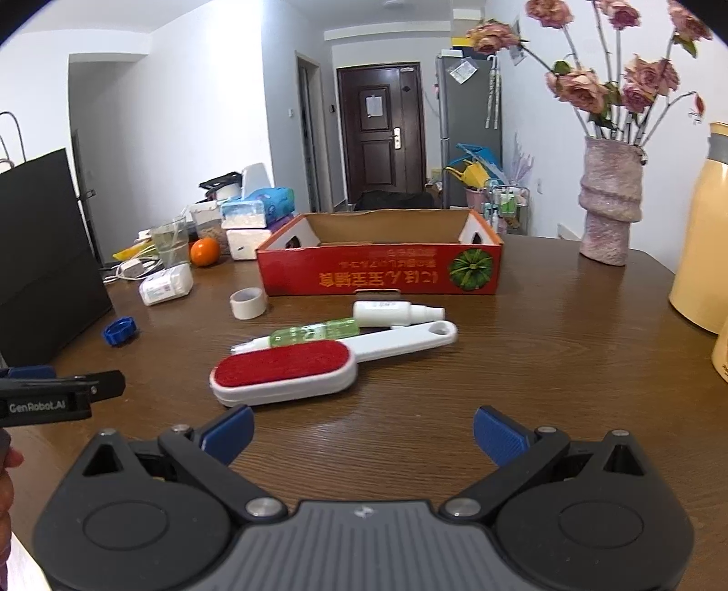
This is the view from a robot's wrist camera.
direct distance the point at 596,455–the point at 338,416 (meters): 0.219
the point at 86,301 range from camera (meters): 0.445
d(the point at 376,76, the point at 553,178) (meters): 3.666
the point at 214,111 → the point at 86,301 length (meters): 2.838
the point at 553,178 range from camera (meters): 1.415
